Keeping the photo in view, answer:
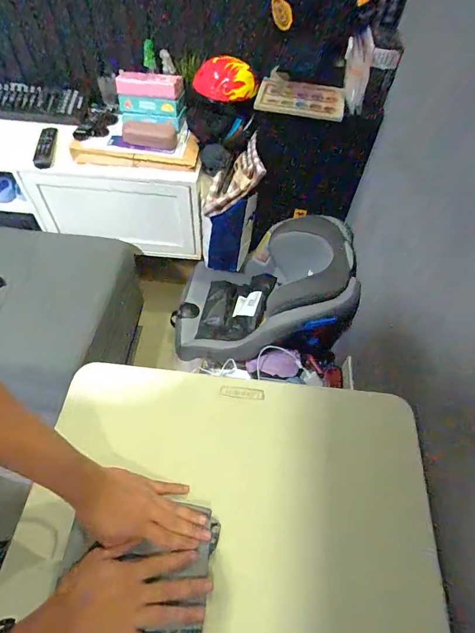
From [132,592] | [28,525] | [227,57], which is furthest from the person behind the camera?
[227,57]

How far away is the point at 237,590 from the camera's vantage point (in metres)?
0.561

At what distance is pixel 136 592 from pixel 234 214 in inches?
44.43

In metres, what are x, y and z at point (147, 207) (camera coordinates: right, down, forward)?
(-0.297, -0.359, 1.208)

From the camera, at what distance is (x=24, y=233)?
1.380 metres

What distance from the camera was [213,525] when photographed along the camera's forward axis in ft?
1.681

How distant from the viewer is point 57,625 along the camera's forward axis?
16.04 inches

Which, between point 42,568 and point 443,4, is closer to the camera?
point 42,568

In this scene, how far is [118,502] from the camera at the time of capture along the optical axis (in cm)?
48.0

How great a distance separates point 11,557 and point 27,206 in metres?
1.142

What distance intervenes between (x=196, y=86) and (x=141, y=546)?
1.152 metres

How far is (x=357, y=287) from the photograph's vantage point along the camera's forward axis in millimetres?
1032

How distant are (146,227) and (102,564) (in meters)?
1.046

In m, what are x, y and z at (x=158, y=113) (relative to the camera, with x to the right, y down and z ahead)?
(-0.245, -0.629, 1.128)

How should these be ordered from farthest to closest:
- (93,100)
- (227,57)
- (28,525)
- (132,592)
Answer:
(93,100)
(227,57)
(28,525)
(132,592)

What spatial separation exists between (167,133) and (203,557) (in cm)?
108.1

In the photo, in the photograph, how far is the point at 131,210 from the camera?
1.228 metres

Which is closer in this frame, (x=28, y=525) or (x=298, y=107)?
(x=28, y=525)

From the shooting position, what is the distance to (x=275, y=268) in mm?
1341

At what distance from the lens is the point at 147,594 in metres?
0.455

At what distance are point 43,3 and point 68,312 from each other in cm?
100.9

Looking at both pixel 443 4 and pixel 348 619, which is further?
pixel 443 4

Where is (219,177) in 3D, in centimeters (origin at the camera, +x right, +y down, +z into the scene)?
(-5.7, -44.7, 117.4)
